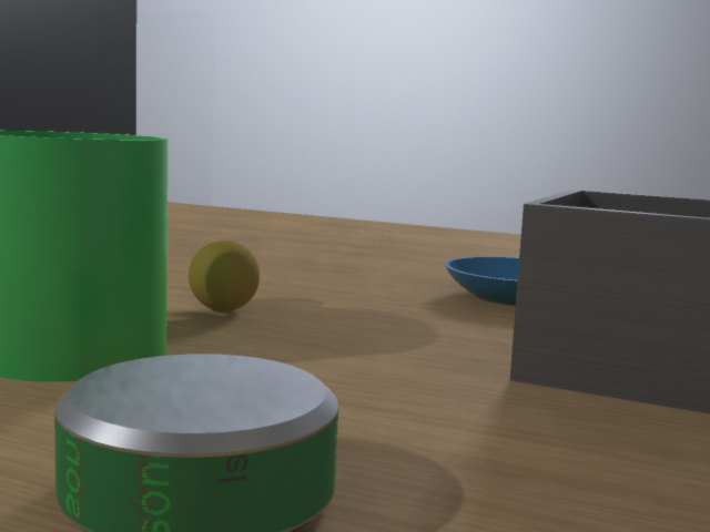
camera to the can located at [195, 446] distance pls
I need it in m. No need to be exact.
0.23
What's the distance from my viewpoint to the ball located at [224, 275]? I need it in m. No need to be exact.
0.50
Of the surface at [241, 362] and the surface at [253, 467], which one is farther from the camera?
surface at [241, 362]
depth of the surface at [111, 241]
I need it in m. No need to be exact.
0.38
